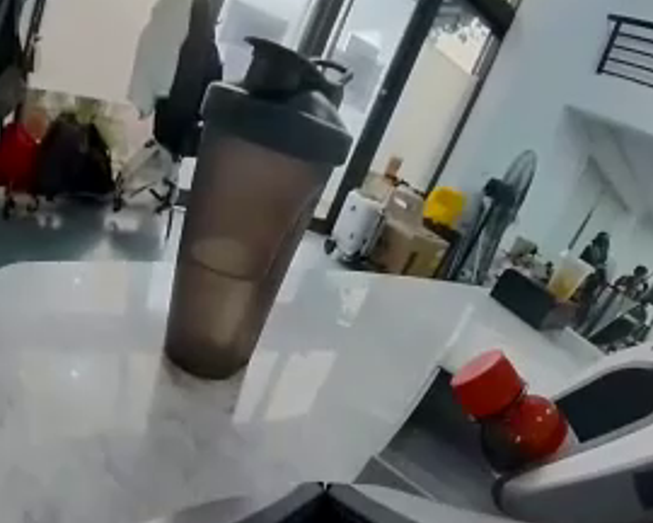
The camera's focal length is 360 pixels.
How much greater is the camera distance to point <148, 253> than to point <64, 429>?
From the camera, point <148, 253> is more distant than point <64, 429> by 1.707 m.
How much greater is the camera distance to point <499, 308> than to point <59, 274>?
From the camera, point <499, 308> is more distant than point <59, 274> by 0.501 m.
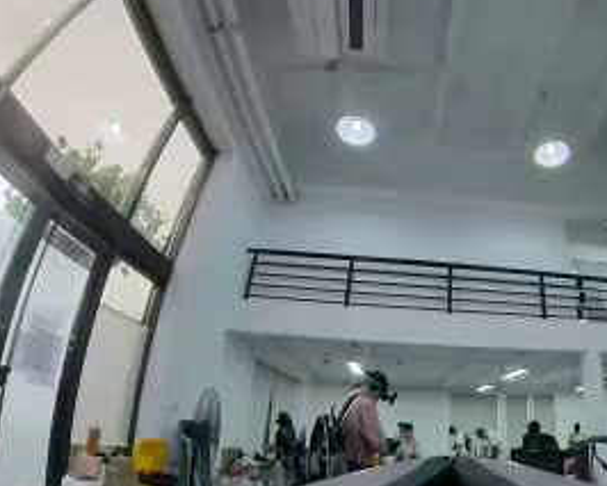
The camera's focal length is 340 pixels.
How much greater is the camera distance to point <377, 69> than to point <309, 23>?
From the camera, point <377, 69> is more distant than point <309, 23> by 1.135 m.
